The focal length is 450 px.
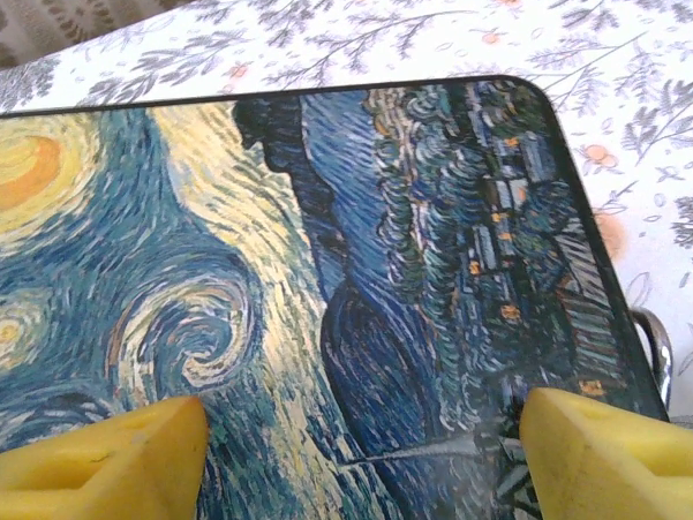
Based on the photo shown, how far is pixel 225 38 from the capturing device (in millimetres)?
266

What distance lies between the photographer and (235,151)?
121 millimetres

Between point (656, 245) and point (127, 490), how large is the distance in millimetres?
219

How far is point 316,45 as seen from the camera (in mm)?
260

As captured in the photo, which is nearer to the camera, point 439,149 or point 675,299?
point 439,149

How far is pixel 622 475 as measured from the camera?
0.06 m

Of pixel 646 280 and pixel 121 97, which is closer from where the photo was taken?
pixel 646 280

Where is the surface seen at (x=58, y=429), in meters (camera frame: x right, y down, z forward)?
(-0.060, 0.036, 0.095)

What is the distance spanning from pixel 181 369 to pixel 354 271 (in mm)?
44

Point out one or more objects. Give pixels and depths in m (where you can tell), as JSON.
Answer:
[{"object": "painted box", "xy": [272, 266], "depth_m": 0.109}, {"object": "shackle", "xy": [658, 353]}]

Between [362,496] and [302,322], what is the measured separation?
0.04m

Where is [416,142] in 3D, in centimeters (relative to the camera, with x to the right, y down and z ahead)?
(2.0, -3.3, 12.5)

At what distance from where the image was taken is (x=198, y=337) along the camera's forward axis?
0.336 ft

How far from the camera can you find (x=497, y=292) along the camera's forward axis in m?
0.10

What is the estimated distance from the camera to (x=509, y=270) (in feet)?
0.35

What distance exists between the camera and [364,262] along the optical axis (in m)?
0.11

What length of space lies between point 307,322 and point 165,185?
53mm

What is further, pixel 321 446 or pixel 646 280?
pixel 646 280
